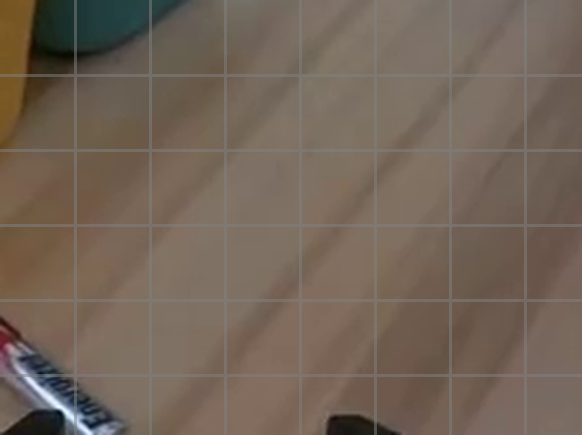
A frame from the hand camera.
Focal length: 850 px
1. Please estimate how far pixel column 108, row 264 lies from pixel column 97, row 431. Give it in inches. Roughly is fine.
2 inches
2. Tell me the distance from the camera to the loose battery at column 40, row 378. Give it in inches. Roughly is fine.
7 inches
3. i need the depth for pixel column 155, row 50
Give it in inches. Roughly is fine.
10 inches
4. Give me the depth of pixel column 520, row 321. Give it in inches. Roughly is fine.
8 inches
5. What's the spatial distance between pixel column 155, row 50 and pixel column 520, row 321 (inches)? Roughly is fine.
5 inches
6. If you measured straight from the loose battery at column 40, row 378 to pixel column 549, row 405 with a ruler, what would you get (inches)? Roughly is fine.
4 inches
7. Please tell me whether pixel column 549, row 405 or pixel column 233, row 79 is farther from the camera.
Pixel column 233, row 79
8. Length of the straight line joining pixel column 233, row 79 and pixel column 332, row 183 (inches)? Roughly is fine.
2 inches
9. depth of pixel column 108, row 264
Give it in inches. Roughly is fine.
8 inches
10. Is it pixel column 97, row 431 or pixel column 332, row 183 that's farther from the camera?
Pixel column 332, row 183
